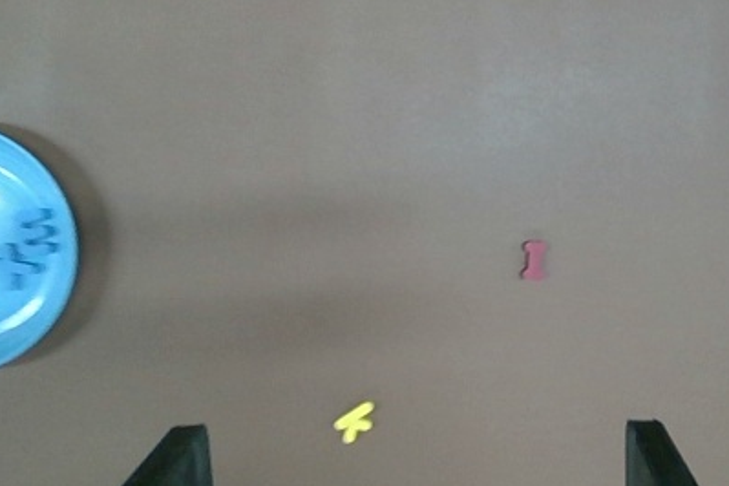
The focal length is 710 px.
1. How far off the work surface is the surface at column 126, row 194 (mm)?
about 0 millimeters
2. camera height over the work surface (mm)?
about 587 millimeters
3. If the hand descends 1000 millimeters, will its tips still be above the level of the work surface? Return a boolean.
false
